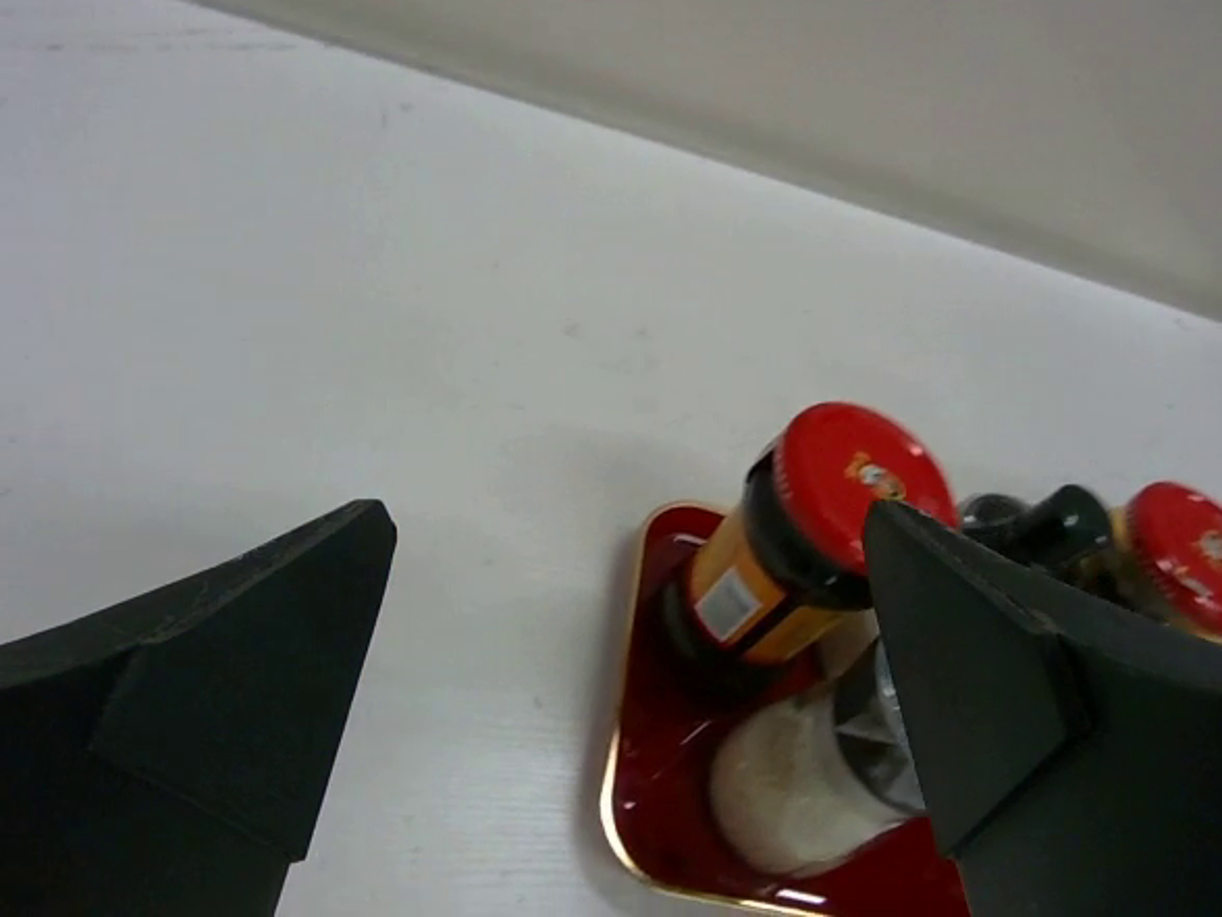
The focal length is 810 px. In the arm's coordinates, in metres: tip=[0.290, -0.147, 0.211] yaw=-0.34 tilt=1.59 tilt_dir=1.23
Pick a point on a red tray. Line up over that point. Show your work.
Red tray: pixel (661, 834)
Going straight down, the gripper lands at: (436, 809)
Offset right in the image ≈ 0.085 m
Offset up in the image ≈ -0.003 m
Image right, in the arm's axes = (cos(yaw), sin(yaw)) = (cos(-0.34), sin(-0.34)) = (0.943, -0.333)
Image up, in the arm's axes = (-sin(yaw), cos(yaw)) = (0.333, 0.943)
Move = offset right * image right + offset up * image up = 0.085 * (0.943, -0.333) + (-0.003) * (0.333, 0.943) = (0.079, -0.031) m
Goal = tip + move = (0.290, -0.147) + (0.079, -0.031) = (0.369, -0.178) m
Length of the move = sqrt(0.079^2 + (-0.031)^2) = 0.085 m
Lined up before the move (within 0.02 m)? 0.085 >= 0.02, so no
